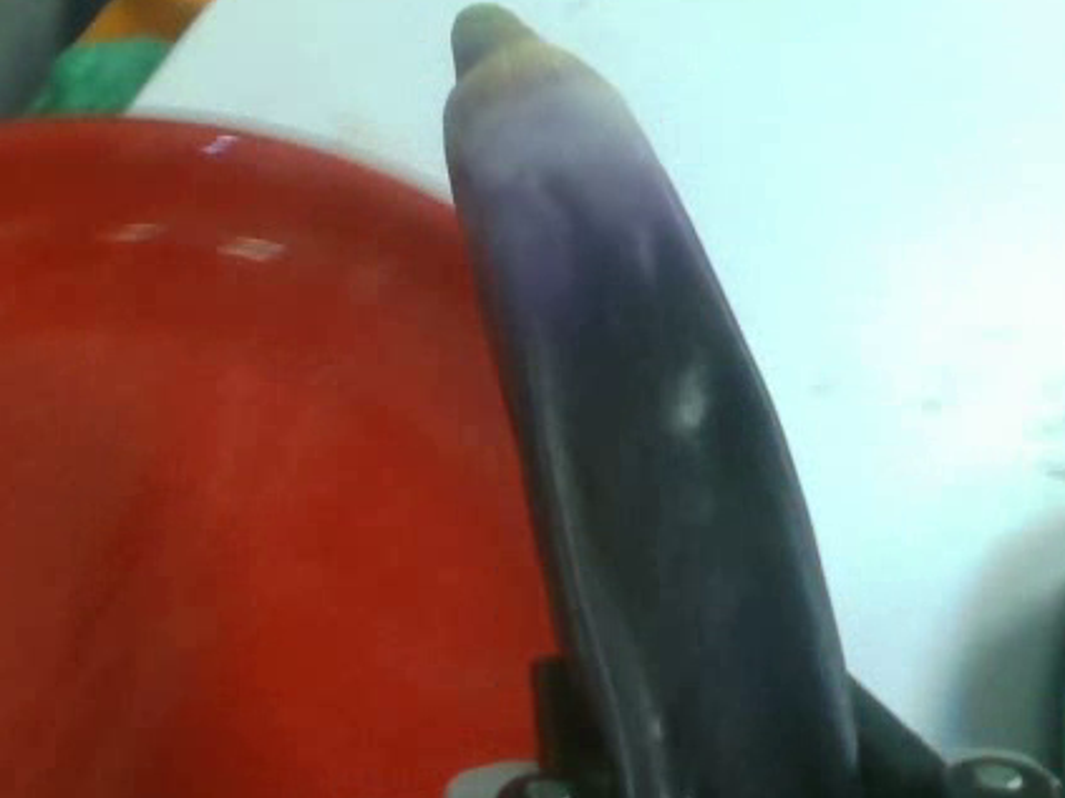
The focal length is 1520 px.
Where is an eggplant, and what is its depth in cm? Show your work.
Pixel: (660, 484)
Edges: (534, 525), (789, 463)
Size in pixels = sqrt((789 - 534)^2 + (525 - 463)^2) = 262 px
True size: about 2.7 cm
Depth = focal length * true size / size in pixels = 1520 * 2.7 / 262 = 15.7 cm
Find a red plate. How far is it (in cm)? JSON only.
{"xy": [74, 534], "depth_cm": 30.9}
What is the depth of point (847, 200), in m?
0.437
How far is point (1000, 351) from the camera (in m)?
0.418
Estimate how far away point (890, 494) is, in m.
0.382
